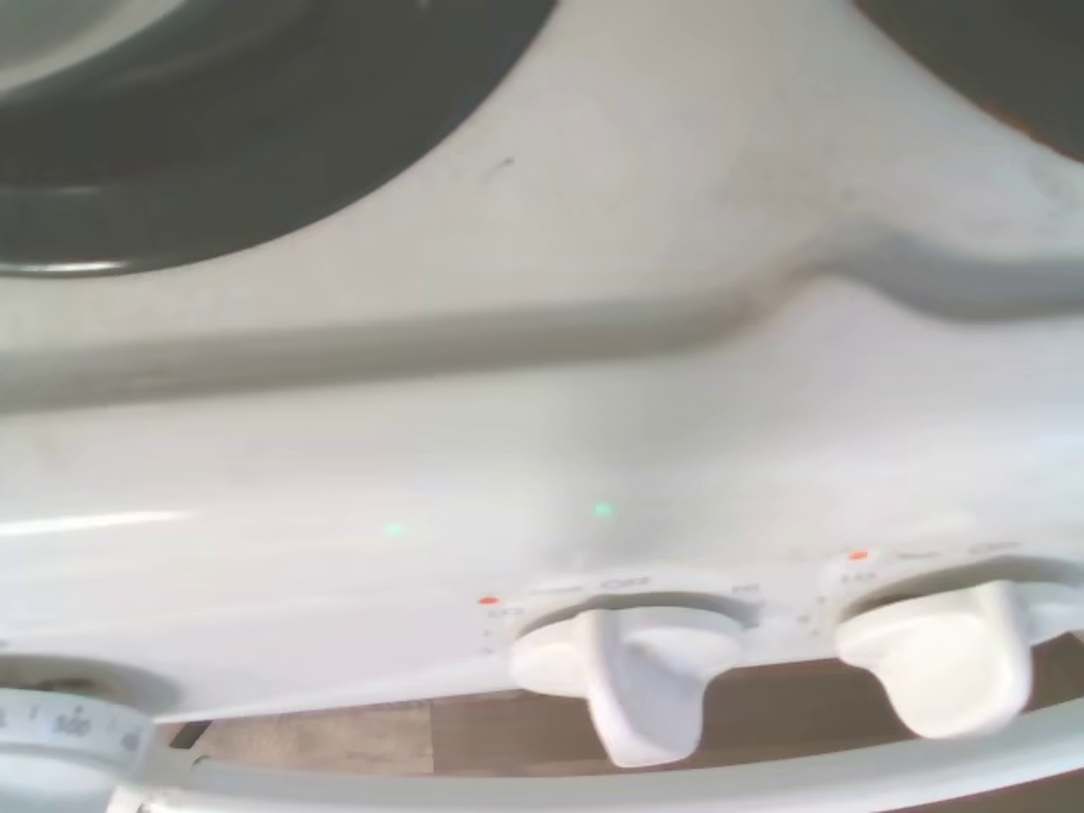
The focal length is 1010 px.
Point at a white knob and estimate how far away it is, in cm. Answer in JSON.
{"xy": [641, 664], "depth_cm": 19.9}
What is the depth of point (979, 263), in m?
0.173
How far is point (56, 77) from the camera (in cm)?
16.3
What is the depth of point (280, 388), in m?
0.159
